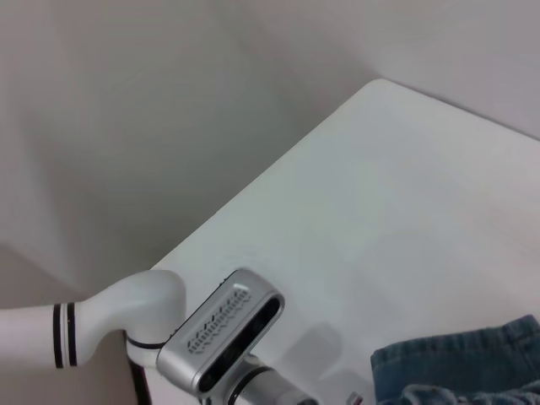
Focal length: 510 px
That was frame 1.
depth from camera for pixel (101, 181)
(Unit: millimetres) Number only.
1260
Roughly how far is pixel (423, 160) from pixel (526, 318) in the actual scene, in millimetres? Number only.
279
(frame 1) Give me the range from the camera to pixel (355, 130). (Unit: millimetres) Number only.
841
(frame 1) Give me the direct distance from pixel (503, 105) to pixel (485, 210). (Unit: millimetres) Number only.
130
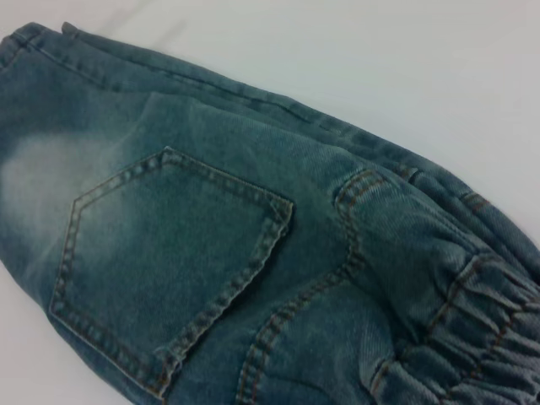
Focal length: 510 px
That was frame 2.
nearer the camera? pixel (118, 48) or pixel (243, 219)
pixel (243, 219)
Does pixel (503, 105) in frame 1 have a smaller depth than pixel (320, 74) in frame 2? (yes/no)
no
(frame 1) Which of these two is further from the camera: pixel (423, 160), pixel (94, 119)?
pixel (94, 119)
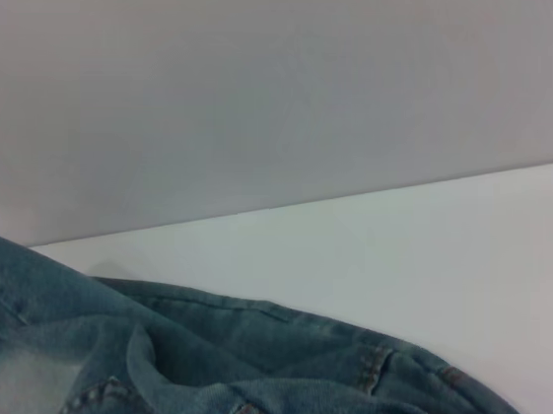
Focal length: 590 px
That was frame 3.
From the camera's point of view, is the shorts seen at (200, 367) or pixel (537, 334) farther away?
shorts seen at (200, 367)
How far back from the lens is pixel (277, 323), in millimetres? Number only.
380
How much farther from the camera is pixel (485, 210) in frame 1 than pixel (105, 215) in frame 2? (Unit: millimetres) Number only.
256
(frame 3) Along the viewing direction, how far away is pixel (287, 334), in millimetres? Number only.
368
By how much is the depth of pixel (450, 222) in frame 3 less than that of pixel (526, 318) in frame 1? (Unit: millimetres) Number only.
116
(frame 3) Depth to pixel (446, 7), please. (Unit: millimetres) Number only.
318
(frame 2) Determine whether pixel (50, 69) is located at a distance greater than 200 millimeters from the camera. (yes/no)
yes
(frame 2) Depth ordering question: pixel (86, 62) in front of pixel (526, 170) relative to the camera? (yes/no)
no
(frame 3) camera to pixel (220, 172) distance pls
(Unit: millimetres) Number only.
479
